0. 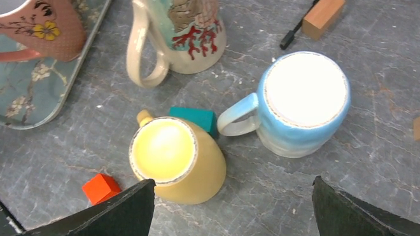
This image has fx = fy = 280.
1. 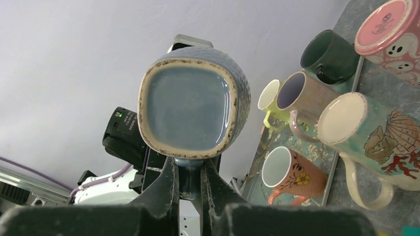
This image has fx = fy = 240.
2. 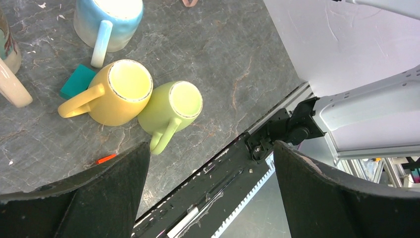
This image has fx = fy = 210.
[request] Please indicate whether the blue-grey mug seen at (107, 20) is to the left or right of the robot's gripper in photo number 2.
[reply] left
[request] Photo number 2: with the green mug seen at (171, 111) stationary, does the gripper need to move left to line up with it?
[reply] yes
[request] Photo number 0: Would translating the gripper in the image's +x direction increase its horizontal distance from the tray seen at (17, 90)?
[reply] yes
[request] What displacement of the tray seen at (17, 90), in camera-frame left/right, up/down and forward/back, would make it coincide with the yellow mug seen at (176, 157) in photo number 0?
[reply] 9.2 in right, 3.3 in down and 5.3 in back
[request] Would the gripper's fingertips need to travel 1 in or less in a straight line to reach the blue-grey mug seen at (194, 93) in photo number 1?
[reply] no
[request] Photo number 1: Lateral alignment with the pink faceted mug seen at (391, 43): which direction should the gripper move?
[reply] right
